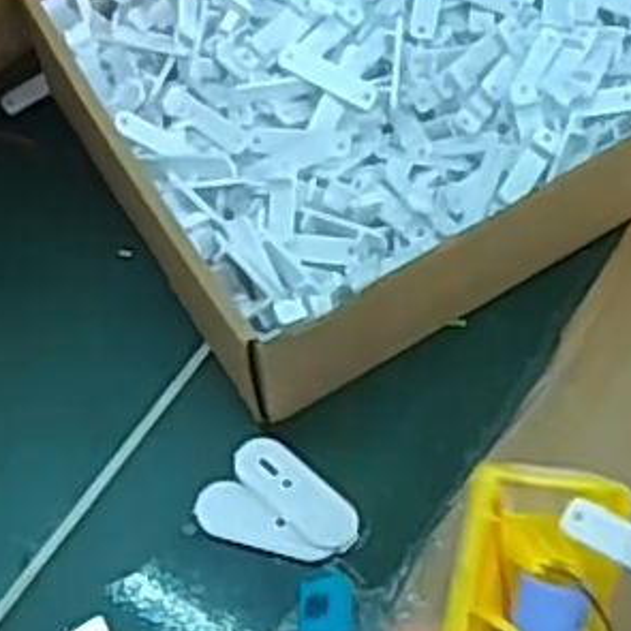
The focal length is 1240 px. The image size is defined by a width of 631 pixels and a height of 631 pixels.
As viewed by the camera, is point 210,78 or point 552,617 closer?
point 552,617

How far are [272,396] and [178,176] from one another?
0.267 ft

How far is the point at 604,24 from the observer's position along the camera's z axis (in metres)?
0.44

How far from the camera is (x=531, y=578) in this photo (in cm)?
29.8

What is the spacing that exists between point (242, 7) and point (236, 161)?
0.206 ft

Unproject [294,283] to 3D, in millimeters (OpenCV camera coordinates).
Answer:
(-7, -11, 408)

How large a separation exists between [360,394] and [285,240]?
0.06m

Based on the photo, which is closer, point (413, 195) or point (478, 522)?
point (478, 522)

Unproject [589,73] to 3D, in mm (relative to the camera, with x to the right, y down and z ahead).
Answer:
(95, -84, 428)

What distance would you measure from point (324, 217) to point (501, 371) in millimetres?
85

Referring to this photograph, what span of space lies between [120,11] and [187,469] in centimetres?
16.7

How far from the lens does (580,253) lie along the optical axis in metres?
0.46

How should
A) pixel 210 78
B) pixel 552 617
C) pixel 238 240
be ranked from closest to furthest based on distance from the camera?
pixel 552 617 < pixel 238 240 < pixel 210 78

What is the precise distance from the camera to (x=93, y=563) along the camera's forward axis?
0.41m

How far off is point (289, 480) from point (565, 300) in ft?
0.40

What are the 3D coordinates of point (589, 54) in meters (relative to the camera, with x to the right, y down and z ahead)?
(0.097, -0.092, 0.433)

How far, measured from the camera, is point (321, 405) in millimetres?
439

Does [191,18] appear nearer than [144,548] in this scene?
No

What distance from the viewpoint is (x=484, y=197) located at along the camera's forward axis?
420mm

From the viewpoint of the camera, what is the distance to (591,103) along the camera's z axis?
0.42 metres

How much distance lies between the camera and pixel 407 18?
44.8cm

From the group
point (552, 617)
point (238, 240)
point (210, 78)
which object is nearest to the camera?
point (552, 617)

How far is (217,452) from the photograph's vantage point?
1.411 feet
